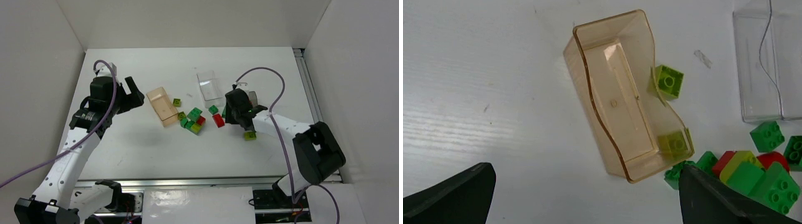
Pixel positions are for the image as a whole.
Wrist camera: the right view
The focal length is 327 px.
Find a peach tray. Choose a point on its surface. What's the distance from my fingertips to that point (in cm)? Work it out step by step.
Where the fingertips would meet: at (579, 172), depth ≈ 14.9 cm
Peach tray: at (613, 91), depth ≈ 38.2 cm
Ahead = object depth − fingertip depth = 38.2 − 14.9 = 23.3 cm
Right of the fingertips ≈ 3.1 cm
Down from the fingertips ≈ -6.8 cm
Distance = √(ahead² + right² + down²) = √(23.3² + 3.1² + (-6.8)²) = 24.5 cm
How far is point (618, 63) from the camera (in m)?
0.385
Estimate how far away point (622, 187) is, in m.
0.379
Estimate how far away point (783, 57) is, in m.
0.463
